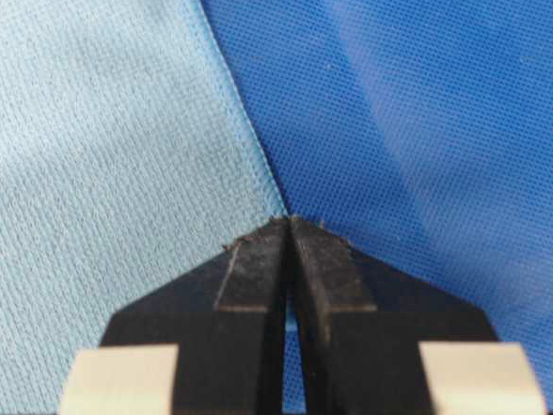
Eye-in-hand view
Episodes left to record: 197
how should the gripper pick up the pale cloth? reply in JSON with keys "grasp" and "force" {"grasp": "pinch the cloth along its edge", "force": "gentle but firm enough that it doesn't slip"}
how far the spot at (451,31) from the spot at (115,199)
Give it in meters. A rough figure will do. Answer in JSON. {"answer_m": 0.11}
Camera-to-towel at pixel (100,150) range? Give it in meters. A rough figure will do. Answer in JSON. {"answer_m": 0.17}
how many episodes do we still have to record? There are 197 episodes left to record.
How far off is the spot at (249,140) from the towel at pixel (100,150)? Give it in meters. A rough figure will do. Answer in JSON. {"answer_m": 0.04}
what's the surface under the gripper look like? Blue woven fabric, partly covered by a paler cloth
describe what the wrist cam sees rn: A dark gripper with beige parts sits over the edge of a pale blue-green cloth, with a deeper blue fabric on the right.
